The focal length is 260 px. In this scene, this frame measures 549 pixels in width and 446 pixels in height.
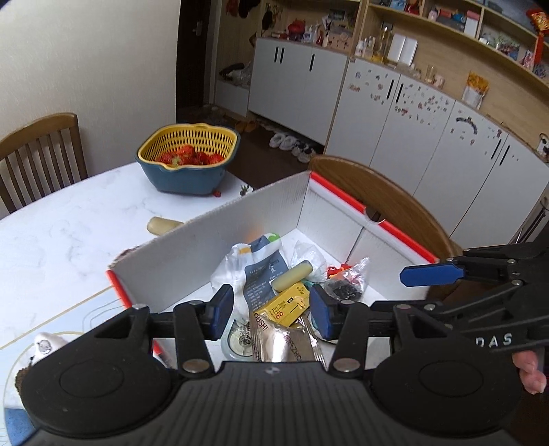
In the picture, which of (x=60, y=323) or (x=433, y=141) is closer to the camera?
(x=60, y=323)

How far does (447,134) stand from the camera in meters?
1.293

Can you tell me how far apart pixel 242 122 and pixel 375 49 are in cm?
153.3

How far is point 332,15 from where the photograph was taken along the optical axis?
1.677 metres

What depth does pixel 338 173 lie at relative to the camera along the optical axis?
597 mm

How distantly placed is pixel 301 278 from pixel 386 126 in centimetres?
170.1

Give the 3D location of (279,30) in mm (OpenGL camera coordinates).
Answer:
(73, 1988, -2007)

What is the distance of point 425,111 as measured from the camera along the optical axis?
1.338 meters

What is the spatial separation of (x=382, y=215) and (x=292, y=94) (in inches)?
73.01

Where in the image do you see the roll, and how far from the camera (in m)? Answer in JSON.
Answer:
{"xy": [160, 225], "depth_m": 0.365}

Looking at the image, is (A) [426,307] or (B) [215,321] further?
(A) [426,307]

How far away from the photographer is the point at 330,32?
1.705m

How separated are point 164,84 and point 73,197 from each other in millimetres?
910

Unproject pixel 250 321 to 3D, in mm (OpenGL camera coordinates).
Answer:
(-22, -93, -246)

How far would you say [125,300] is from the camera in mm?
176

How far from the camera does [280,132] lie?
2452 millimetres

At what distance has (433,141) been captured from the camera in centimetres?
139.1

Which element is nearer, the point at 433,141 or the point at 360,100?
the point at 433,141
